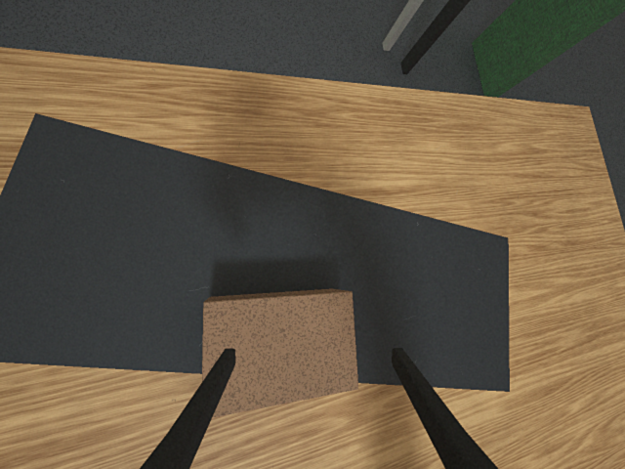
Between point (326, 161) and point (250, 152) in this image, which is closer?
point (250, 152)

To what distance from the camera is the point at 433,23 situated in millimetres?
1275

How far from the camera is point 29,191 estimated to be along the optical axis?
227 millimetres

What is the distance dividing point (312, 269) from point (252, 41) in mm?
1430

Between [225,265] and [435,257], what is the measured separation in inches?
10.56

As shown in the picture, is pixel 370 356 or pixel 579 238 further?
pixel 579 238

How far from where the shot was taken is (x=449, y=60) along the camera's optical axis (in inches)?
65.23

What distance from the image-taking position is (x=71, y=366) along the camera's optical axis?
0.710 ft

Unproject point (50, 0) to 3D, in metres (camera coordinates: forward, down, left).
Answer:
(1.030, -0.951, 1.067)

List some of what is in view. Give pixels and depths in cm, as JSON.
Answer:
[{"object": "box", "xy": [281, 346], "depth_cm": 21.5}]

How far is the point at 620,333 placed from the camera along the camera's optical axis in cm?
42.7

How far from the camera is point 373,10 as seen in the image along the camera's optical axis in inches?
60.31

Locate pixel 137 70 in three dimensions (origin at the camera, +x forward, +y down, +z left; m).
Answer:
(0.269, -0.174, 0.186)

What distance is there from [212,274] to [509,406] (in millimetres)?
420

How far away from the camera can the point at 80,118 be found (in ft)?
0.811

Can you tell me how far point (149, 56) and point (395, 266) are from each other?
1.402 metres

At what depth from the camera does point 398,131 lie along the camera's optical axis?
1.175 ft

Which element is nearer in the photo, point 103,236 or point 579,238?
point 103,236
